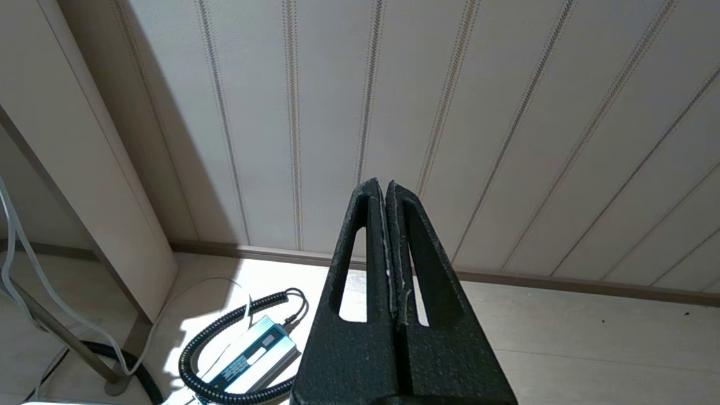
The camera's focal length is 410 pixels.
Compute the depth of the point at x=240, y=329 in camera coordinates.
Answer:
68.0 cm
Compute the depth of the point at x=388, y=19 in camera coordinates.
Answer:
42.8 cm
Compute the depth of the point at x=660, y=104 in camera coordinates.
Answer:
46.8 cm
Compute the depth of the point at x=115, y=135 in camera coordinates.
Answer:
54.6 cm
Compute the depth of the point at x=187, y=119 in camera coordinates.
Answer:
56.6 cm
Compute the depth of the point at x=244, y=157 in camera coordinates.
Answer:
60.7 cm
